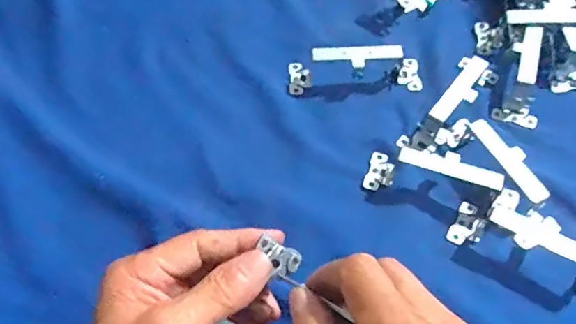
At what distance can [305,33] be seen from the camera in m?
0.481

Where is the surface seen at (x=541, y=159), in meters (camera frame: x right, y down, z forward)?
(0.189, -0.002, 0.413)

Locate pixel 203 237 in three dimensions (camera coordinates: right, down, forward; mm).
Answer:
(-45, 40, 296)

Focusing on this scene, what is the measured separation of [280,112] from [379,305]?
0.753 ft

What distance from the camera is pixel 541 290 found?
0.357 metres

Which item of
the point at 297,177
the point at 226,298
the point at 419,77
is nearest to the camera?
the point at 226,298

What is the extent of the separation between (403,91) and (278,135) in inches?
4.22

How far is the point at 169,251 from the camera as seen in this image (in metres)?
0.292

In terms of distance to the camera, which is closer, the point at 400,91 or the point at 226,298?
the point at 226,298

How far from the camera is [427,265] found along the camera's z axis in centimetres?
37.2

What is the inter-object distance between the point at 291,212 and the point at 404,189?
82mm

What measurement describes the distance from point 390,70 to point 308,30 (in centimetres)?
8.2

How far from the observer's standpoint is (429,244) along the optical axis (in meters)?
0.376

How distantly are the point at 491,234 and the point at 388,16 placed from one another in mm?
216

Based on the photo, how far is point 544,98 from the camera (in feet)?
1.449

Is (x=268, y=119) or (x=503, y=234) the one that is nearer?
(x=503, y=234)

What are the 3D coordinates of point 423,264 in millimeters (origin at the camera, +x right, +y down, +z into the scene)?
(91, 69, 373)

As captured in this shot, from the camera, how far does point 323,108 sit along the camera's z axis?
43.6 centimetres

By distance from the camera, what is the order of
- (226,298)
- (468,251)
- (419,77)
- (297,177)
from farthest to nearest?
(419,77)
(297,177)
(468,251)
(226,298)

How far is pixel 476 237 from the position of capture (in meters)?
0.375

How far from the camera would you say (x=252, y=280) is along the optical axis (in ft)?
0.931

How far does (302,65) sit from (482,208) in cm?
18.3

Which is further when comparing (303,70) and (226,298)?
(303,70)
